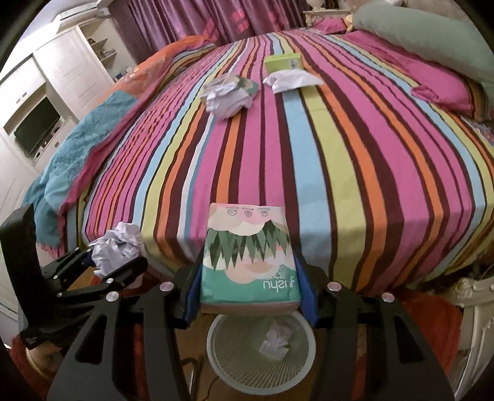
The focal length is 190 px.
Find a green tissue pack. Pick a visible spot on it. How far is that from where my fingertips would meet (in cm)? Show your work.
Where the fingertips would meet: pixel (252, 254), depth ≈ 12.9 cm
Green tissue pack: pixel (249, 270), depth ≈ 9.4 cm
Forward = object depth − fingertip depth = 9.4 − 12.9 = -3.5 cm
Right of the fingertips ≈ -0.2 cm
Down from the fingertips ≈ -0.1 cm
Distance = √(forward² + right² + down²) = √((-3.5)² + (-0.2)² + (-0.1)²) = 3.5 cm
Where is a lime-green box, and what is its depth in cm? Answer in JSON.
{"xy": [290, 60], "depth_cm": 32.8}
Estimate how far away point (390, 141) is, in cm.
18.7
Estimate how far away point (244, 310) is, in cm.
8.7
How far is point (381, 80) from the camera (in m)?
0.264
